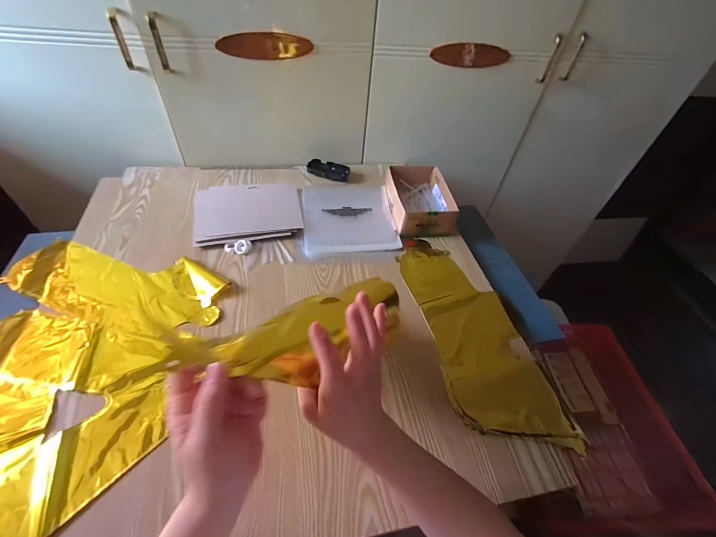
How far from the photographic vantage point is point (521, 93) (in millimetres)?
899

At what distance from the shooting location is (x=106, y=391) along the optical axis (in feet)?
1.549

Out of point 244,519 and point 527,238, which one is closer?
point 244,519

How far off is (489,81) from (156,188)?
86.6 cm

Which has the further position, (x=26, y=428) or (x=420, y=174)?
(x=420, y=174)

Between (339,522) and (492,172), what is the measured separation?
1.002 metres

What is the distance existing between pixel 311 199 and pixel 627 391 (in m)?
1.020

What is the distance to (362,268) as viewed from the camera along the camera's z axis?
676mm

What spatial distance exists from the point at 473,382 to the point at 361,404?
30.5cm

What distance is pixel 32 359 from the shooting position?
49.4 cm

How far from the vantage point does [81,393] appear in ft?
1.526

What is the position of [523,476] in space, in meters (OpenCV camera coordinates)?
(0.223, 0.280, 0.447)

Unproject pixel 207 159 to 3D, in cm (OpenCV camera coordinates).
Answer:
(-38.3, -27.8, 84.6)

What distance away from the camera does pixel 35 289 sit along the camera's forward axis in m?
0.587

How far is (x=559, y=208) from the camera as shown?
5.291 feet

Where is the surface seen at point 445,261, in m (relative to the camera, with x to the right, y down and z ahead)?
(0.185, -0.014, 0.701)

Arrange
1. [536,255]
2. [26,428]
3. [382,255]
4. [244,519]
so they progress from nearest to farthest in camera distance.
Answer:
[244,519]
[26,428]
[382,255]
[536,255]

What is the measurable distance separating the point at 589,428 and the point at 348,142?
1.032m

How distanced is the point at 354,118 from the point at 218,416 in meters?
0.804

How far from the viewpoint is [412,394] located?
0.507 meters

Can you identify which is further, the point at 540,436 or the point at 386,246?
the point at 386,246

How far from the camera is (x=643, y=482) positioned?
2.837ft

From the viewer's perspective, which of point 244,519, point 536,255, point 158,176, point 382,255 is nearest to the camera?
point 244,519
